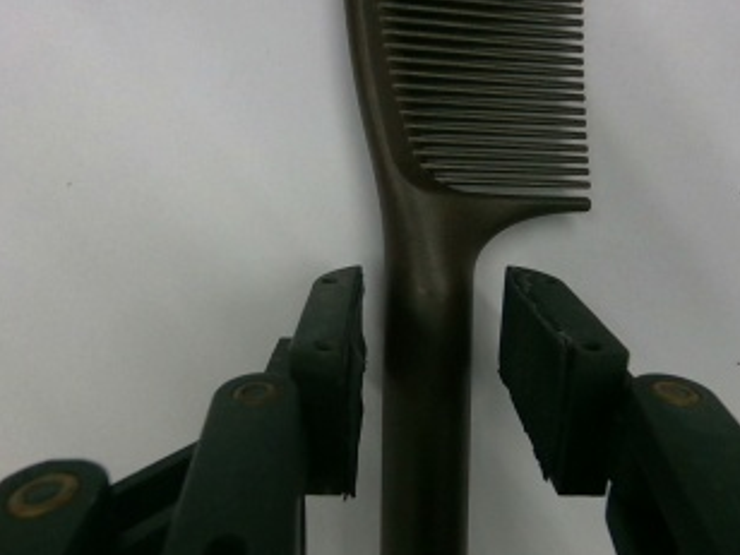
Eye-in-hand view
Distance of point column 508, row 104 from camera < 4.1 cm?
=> No
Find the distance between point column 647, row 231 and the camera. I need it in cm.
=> 12.1
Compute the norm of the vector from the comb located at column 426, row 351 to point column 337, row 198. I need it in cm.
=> 4.2
